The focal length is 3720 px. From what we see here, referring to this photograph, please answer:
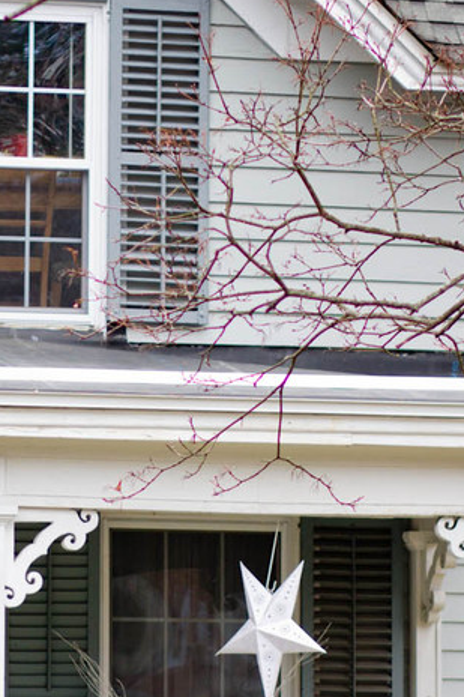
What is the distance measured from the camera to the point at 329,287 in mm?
17566

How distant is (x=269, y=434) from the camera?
1490cm

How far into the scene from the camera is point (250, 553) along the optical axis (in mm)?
17912

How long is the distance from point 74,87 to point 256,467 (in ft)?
10.9

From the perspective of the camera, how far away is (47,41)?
59.0ft

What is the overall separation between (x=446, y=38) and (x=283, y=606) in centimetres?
311

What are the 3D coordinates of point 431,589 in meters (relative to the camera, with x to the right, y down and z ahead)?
(0.94, 1.14, 17.52)

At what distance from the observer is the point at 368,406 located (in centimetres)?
1496

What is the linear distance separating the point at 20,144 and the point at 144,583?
2.18 m

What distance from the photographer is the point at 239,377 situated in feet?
50.9

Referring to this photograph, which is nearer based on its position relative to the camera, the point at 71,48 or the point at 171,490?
the point at 171,490

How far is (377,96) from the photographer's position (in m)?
15.7

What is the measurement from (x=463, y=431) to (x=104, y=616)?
2892 mm

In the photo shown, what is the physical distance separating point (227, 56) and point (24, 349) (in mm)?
2069

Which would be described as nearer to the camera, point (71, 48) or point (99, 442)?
point (99, 442)

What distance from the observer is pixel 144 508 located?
49.3ft

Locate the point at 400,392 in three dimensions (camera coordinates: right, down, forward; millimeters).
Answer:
(701, 185, 15530)

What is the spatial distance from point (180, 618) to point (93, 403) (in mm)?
3294

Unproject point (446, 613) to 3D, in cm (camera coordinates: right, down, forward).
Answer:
(104, 128, 1797)

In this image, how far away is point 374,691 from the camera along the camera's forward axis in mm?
17627

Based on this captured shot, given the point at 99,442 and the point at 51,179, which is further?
the point at 51,179
